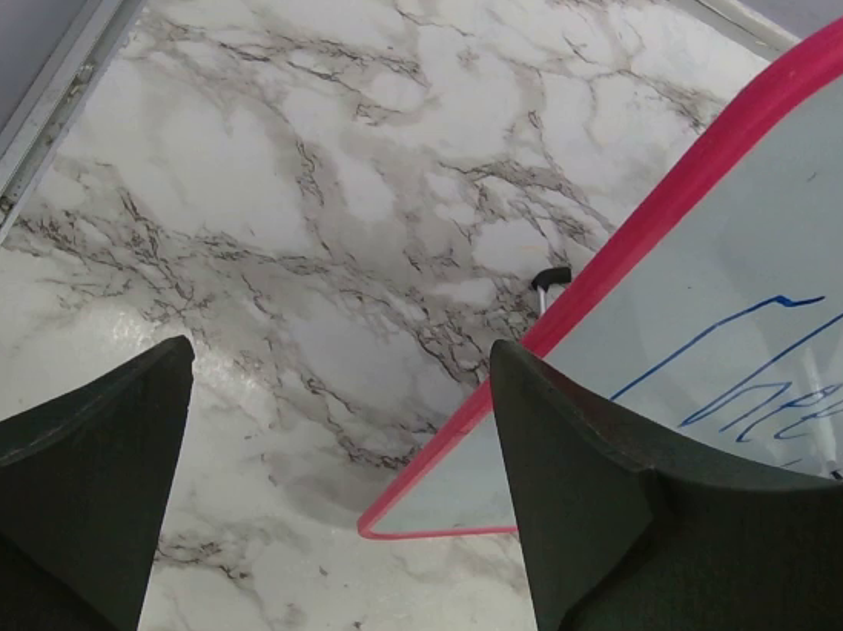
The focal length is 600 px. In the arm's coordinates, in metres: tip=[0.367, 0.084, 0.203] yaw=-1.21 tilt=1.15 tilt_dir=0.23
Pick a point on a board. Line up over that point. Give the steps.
Board: pixel (708, 320)
Going straight down, the gripper lands at: (257, 397)
Gap right in the picture: about 0.083 m
Gap up in the picture: about 0.007 m
Picture right, in the arm's axes = (cos(yaw), sin(yaw)) = (cos(-1.21), sin(-1.21)) = (0.353, -0.936)
Picture up, in the arm's axes = (-sin(yaw), cos(yaw)) = (0.936, 0.353)
Move = gap right * picture right + gap up * picture up = 0.083 * (0.353, -0.936) + 0.007 * (0.936, 0.353) = (0.036, -0.075) m
Target = tip + move = (0.367, 0.084) + (0.036, -0.075) = (0.403, 0.009) m
Distance to move = sqrt(0.036^2 + (-0.075)^2) = 0.083 m
Lined up before the move (within 0.02 m)? 0.083 >= 0.02, so no
